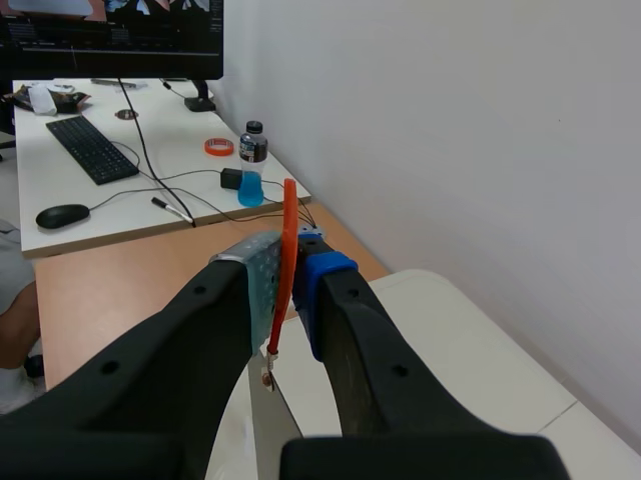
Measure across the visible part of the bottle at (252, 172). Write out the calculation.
True size ≈ 22.9 cm
Opposite edges: (252, 206), (254, 121)
Size in the image = √((254 − 252)² + (206 − 121)²) = 85 px
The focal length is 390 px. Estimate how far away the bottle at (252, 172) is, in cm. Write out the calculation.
Depth = focal length × true size / size in the image = 390 × 22.9 / 85 = 105.1 cm
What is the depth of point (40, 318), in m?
0.696
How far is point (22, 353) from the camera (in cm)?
106.8
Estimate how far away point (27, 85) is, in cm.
133.5
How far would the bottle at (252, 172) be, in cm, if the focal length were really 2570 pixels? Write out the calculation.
Depth = focal length × true size / size in the image = 2570 × 22.9 / 85 = 692.4 cm
